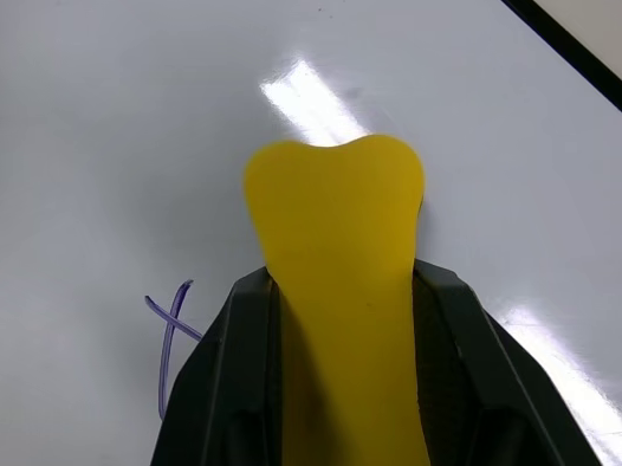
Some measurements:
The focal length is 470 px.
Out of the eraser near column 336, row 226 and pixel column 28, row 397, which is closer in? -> The eraser near column 336, row 226.
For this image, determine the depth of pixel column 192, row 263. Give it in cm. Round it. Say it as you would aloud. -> Twelve centimetres.
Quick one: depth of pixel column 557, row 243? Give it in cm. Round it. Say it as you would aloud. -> Eleven centimetres.
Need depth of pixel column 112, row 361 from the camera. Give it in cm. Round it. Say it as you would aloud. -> Twelve centimetres.
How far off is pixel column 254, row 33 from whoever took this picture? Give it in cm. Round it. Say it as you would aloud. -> Thirteen centimetres.
